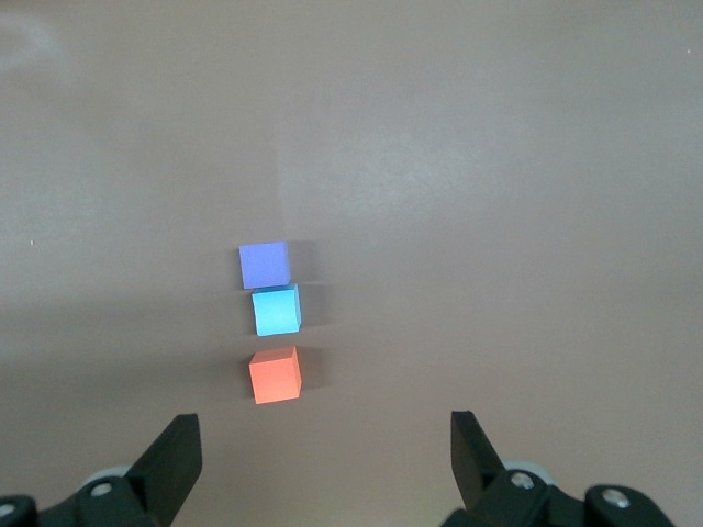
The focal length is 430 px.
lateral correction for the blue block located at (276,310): left
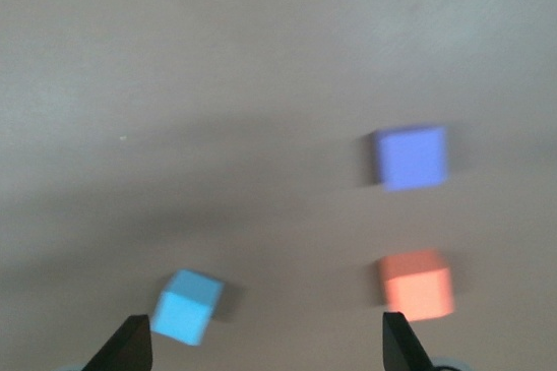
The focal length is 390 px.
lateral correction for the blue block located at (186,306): left
